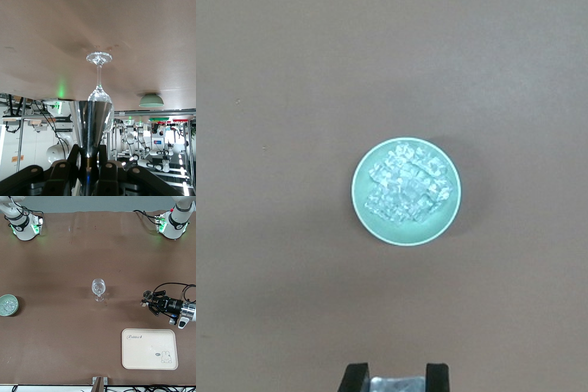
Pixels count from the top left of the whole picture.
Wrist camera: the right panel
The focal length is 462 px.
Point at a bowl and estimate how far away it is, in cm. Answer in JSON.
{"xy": [366, 213], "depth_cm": 60.0}
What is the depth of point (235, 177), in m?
0.631
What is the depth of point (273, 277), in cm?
65.5
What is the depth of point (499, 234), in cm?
63.1
